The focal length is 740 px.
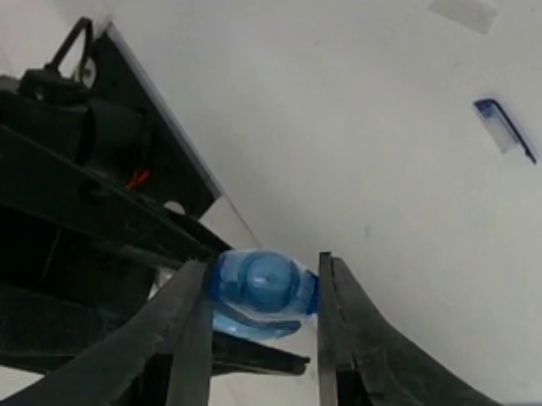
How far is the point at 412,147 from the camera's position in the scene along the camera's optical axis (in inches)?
17.92

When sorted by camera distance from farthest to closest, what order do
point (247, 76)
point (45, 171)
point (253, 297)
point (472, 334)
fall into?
point (247, 76), point (472, 334), point (45, 171), point (253, 297)

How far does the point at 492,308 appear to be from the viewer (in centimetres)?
42.3

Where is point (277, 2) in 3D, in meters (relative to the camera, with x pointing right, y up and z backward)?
(0.005, 0.144, -0.522)

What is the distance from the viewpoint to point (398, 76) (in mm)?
462

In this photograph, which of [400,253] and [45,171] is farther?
[400,253]

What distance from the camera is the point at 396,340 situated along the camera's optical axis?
0.098 metres

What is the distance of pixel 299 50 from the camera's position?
1.674 ft

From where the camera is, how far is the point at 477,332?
0.429m

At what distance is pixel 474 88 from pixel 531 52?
3.9 cm

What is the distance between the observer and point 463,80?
434mm

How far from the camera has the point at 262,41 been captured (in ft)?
1.742

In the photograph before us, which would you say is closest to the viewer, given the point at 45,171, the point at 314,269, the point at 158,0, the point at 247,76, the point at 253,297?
the point at 253,297

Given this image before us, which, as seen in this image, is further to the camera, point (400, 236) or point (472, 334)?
point (400, 236)

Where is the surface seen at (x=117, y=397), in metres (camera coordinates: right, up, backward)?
(-0.016, -0.021, -0.080)

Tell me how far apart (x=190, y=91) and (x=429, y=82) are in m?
0.206

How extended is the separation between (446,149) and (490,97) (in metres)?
0.041

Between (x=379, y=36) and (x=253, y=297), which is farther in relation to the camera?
(x=379, y=36)

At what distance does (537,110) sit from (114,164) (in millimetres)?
313

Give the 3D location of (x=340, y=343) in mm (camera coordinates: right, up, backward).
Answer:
(9, -19, -98)

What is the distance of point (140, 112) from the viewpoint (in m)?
0.601

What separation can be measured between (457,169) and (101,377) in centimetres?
37.6

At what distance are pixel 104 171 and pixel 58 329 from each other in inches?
13.77
